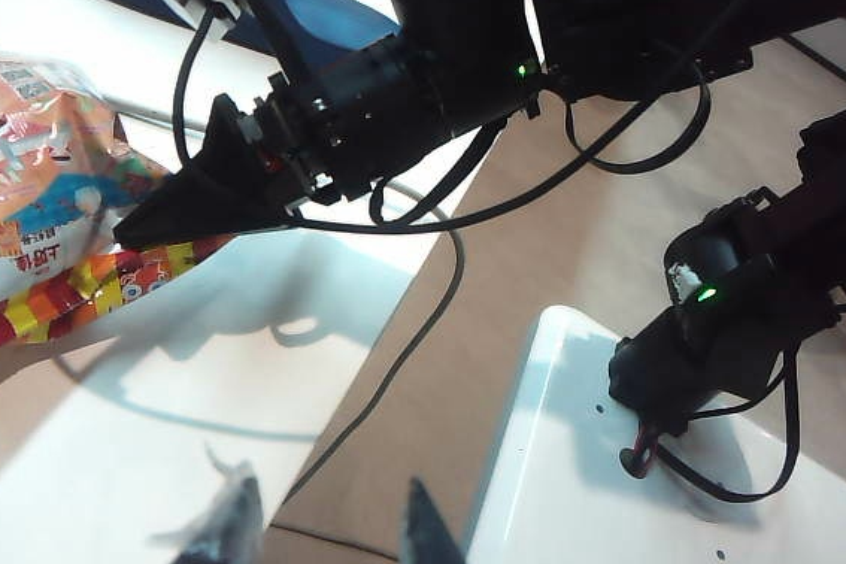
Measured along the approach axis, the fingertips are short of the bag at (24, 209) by 16 centimetres.
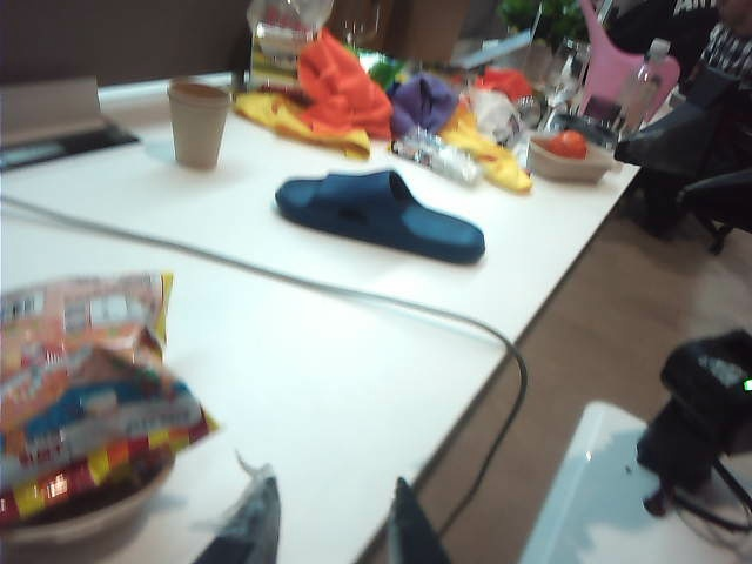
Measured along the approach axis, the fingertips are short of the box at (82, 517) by 13 centimetres.
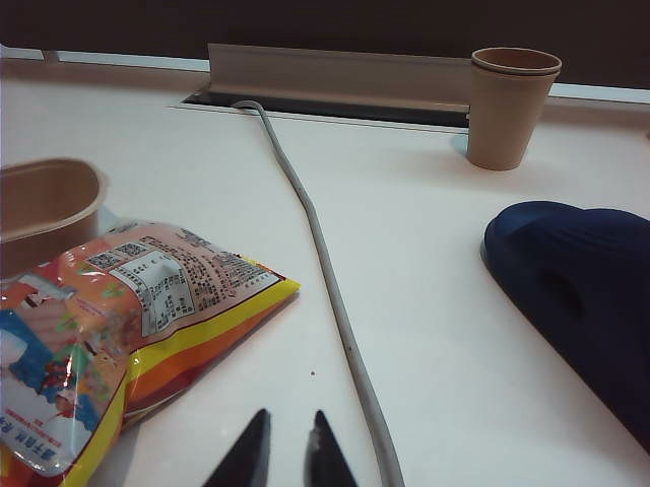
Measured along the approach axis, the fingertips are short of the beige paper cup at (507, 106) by 36 centimetres.
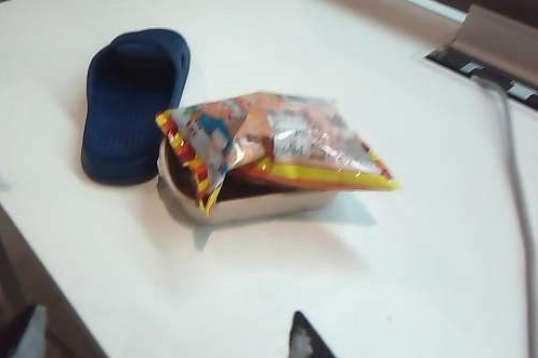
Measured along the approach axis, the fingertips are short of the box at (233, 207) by 27 centimetres.
